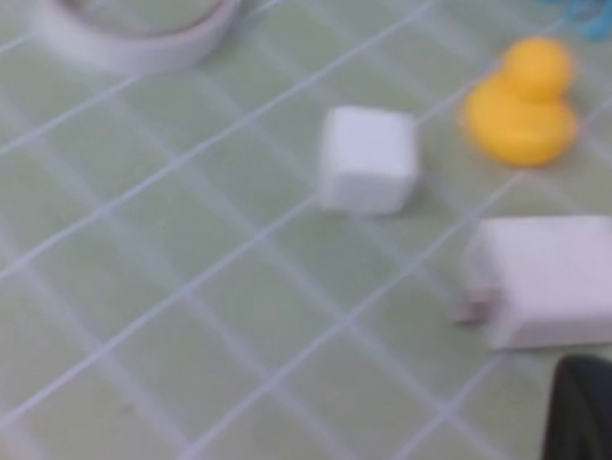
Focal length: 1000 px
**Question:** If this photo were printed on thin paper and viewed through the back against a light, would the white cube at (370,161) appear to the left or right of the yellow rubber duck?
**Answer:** right

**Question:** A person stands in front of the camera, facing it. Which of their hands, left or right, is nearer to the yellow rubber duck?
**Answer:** left

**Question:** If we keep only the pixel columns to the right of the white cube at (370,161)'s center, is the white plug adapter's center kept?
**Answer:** yes

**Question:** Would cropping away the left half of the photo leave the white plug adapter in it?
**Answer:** yes

